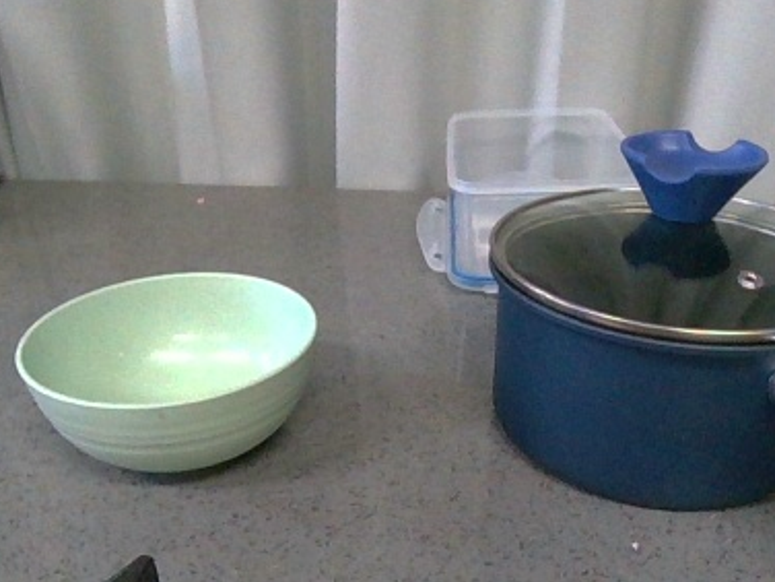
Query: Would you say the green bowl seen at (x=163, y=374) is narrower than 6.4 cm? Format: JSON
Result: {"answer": false}
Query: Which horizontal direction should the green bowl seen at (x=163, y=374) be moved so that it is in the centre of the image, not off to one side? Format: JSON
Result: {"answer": "right"}
